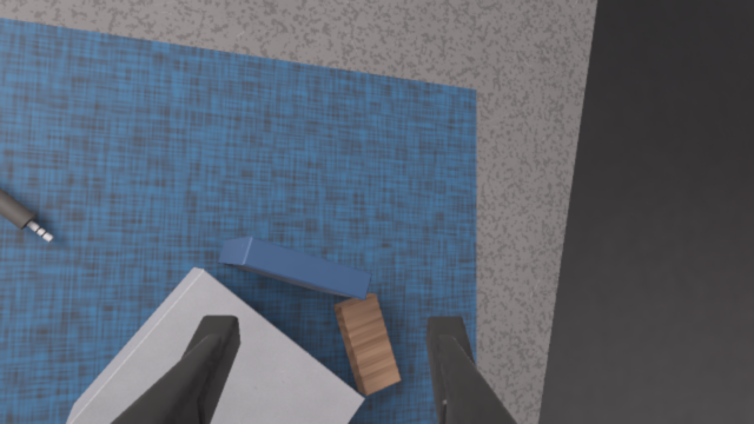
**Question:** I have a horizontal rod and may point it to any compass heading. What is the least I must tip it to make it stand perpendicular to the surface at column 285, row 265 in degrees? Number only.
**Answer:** 90

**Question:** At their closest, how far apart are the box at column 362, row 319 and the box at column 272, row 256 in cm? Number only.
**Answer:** 1.4

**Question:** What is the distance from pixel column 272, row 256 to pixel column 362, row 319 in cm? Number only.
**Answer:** 10.5

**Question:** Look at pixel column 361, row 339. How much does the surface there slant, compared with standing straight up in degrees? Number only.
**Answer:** 90

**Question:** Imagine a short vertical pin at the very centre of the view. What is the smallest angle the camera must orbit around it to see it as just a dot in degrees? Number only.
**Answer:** 23

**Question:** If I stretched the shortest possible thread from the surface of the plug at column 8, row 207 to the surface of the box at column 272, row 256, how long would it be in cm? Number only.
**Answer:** 8.4

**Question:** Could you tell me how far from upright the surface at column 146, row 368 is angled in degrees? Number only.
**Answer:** 90

